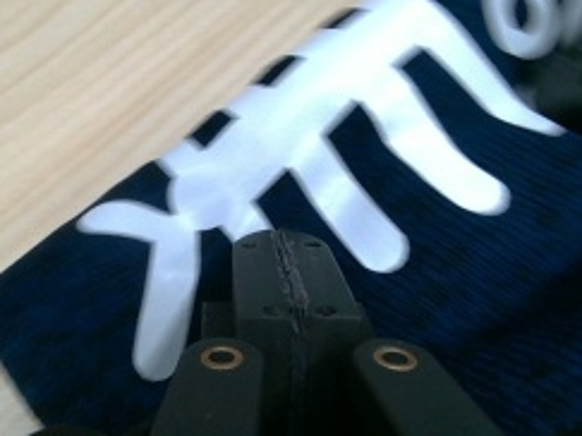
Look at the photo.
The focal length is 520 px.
Question: the depth at the spot at (535, 235) in cm?
Answer: 10.0

Question: Roughly how much farther back than the spot at (401, 372) is the spot at (405, 34) in cm?
Answer: 4.9

Question: Checking: how far is the spot at (544, 250) from the spot at (401, 372) in cm?
Answer: 4.7

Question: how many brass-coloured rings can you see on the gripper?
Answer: two

Question: what is distance between the cloth at pixel (559, 315) and the spot at (176, 262)
[cm]
Answer: 6.8

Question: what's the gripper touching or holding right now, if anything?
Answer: looks like the dark navy fabric

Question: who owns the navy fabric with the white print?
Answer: Can't tell who owns it from the photo.

